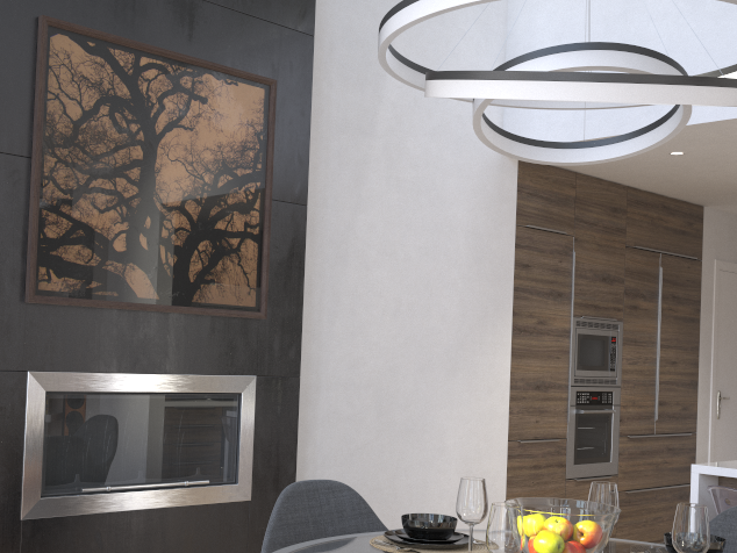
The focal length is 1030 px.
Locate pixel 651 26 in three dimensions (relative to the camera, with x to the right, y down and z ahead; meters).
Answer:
(1.43, -1.26, 5.35)

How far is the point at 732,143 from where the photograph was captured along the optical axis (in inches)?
218

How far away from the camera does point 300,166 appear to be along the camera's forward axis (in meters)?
4.41

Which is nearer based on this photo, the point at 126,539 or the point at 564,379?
the point at 126,539

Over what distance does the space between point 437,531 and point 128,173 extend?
180 cm

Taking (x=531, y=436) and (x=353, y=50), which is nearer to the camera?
(x=353, y=50)

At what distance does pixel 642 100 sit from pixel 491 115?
3.71 metres

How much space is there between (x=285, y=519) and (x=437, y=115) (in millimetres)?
2947

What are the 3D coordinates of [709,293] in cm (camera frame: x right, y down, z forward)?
(251, 13, 768)

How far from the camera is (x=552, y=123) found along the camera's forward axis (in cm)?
572

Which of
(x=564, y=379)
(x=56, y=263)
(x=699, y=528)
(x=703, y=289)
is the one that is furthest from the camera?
(x=703, y=289)

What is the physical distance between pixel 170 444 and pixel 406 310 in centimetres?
178

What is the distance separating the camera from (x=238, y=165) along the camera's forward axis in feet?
13.6

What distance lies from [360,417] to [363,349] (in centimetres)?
34

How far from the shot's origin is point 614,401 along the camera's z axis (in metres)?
6.73

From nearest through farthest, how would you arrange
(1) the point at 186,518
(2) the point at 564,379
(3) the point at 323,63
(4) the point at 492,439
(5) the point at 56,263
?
(5) the point at 56,263 < (1) the point at 186,518 < (3) the point at 323,63 < (4) the point at 492,439 < (2) the point at 564,379

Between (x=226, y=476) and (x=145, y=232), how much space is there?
1.04m

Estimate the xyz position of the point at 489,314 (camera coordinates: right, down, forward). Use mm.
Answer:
(683, 215, 5831)

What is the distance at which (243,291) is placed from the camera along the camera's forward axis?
415 centimetres

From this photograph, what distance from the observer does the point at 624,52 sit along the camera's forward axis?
2335 mm

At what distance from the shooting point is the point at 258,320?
13.9 feet

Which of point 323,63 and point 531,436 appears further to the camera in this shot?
point 531,436

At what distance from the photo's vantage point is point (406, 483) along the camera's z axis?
17.4 feet
